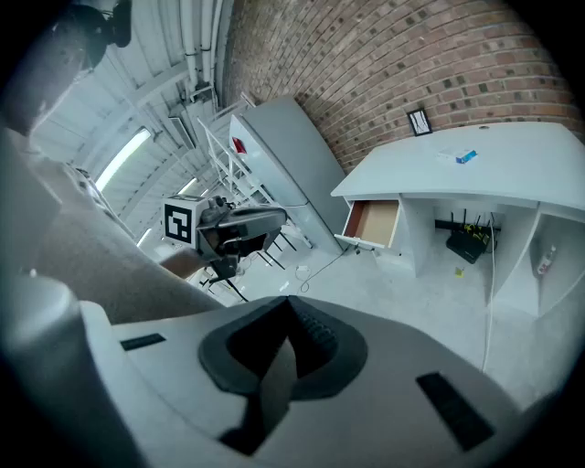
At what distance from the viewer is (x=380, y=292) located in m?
0.853

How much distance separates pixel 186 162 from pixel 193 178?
2.171 ft

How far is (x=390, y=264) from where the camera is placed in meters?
0.922

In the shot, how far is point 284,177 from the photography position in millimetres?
991

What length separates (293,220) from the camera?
5.290 feet

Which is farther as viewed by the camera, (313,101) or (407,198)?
(313,101)

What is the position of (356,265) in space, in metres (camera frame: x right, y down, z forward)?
(0.603, 0.325, 1.168)

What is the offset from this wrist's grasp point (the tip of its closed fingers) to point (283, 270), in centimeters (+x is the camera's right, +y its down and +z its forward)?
(-8.8, 49.2, 171.7)

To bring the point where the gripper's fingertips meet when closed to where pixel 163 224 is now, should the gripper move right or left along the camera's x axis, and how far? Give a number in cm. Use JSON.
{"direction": "left", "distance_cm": 18.5}

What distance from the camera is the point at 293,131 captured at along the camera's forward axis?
959 mm

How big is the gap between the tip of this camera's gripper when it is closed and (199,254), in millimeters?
154

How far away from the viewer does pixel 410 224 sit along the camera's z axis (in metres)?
0.545

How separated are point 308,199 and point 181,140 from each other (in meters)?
3.107

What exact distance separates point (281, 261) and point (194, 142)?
297.7cm

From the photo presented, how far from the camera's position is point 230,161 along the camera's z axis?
1436mm

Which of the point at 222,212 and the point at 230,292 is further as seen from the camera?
the point at 230,292

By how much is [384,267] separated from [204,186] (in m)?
4.744

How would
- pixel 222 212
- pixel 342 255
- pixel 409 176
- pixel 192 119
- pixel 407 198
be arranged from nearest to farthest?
1. pixel 222 212
2. pixel 409 176
3. pixel 407 198
4. pixel 342 255
5. pixel 192 119

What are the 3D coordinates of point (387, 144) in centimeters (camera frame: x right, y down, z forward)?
(67.3, -59.5, 75.9)

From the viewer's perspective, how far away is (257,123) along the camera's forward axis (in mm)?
837

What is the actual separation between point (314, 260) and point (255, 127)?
1.424m

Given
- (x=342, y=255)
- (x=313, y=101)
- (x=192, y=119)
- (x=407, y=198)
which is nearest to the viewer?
(x=407, y=198)

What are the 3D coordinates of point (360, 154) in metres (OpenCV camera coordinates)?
(0.594, -0.639, 1.019)

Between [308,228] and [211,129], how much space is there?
1542mm

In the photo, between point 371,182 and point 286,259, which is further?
point 286,259

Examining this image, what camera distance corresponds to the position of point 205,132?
7.117 ft

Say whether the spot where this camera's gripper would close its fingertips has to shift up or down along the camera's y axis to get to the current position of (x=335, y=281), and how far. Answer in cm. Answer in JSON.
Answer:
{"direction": "down", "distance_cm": 42.9}
